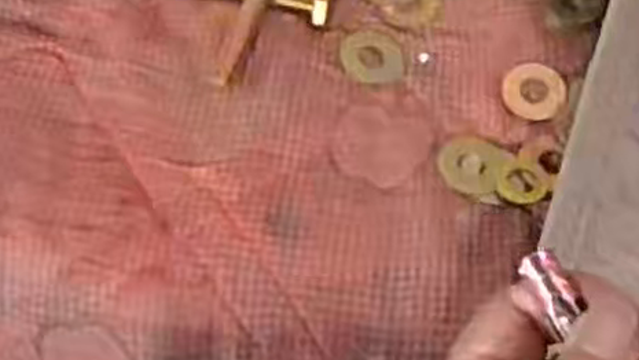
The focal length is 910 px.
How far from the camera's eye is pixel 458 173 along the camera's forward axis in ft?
1.07

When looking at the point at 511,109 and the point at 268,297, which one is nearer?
the point at 268,297

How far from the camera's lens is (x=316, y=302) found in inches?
11.95

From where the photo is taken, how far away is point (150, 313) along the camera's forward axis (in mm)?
311

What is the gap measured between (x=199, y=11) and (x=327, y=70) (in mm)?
55

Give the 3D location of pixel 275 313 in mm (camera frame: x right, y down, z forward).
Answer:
(-15, 45, 304)

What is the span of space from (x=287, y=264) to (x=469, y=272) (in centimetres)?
6.1

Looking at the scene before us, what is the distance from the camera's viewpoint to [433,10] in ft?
1.20

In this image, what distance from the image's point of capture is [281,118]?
335 mm

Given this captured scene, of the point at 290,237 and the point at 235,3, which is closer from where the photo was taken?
the point at 290,237

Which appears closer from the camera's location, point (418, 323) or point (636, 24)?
point (418, 323)

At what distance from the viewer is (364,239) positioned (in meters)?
0.31

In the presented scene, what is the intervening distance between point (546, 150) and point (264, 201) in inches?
4.12

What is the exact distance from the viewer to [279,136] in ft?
1.09

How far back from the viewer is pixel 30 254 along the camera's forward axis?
31.6cm

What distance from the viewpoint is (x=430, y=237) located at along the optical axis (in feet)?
1.02

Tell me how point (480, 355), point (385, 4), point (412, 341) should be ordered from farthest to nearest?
point (385, 4) > point (412, 341) > point (480, 355)

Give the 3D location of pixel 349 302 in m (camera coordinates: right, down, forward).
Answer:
(0.010, 0.041, 0.302)

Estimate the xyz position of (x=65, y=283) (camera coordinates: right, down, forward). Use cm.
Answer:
(-8.6, 3.5, 31.5)

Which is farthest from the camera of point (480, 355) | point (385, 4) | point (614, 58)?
point (385, 4)

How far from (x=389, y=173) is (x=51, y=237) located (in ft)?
0.39

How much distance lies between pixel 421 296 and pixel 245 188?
0.239 ft

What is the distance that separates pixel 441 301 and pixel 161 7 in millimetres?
161
